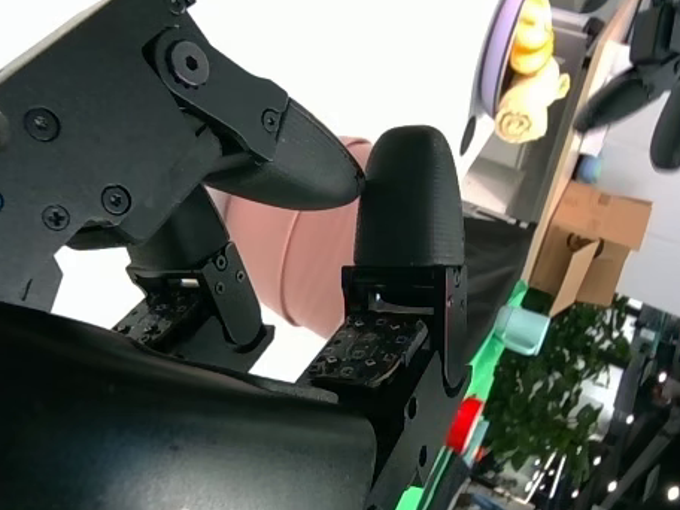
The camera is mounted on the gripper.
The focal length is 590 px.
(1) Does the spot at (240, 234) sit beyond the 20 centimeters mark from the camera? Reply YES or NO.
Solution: YES
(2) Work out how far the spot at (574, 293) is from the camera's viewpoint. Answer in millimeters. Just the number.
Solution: 2046
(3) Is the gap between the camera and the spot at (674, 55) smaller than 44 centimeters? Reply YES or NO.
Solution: YES
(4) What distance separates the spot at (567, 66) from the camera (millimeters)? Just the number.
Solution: 1703
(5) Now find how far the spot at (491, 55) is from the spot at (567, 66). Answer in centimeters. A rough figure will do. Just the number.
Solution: 115
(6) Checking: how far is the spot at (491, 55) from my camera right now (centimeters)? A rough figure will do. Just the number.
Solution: 71
